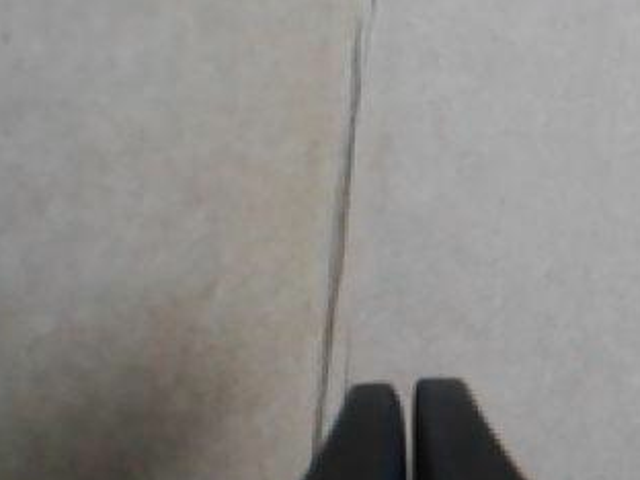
Which is further off, point (x=175, y=52) or point (x=558, y=329)? Return JSON.
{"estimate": "point (x=558, y=329)"}
Give me the depth of point (x=138, y=431). In m, please. A rough figure will do. Return JSON.
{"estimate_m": 0.15}
Depth reading at point (x=450, y=130) in m? A rough figure will do. Return JSON.
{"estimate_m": 0.16}
